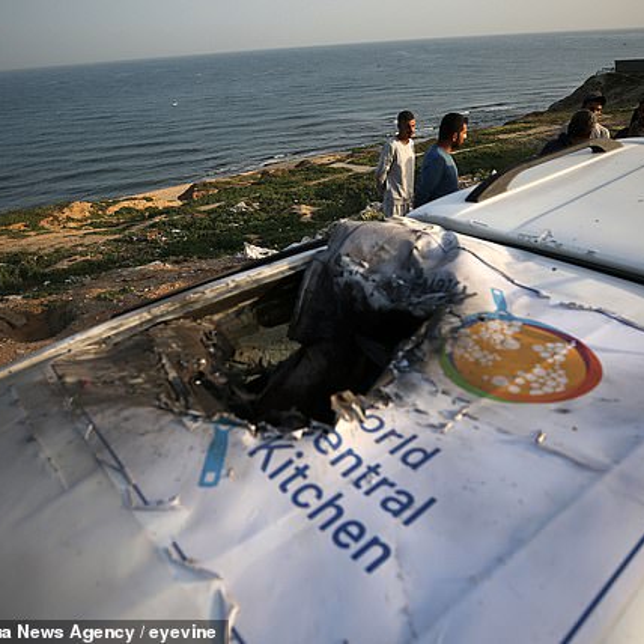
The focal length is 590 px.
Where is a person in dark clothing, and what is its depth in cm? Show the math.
Location: (441, 160)
Endpoints: (422, 205), (458, 113)
Apparent span = sqrt((458 - 422)^2 + (205 - 113)^2) = 99 px
True span ≈ 70.2 cm
Depth = focal length * true span / apparent span = 590 * 70.2 / 99 = 418.4 cm
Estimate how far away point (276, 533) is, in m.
1.230
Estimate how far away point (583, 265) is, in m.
1.949
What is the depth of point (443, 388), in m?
1.493
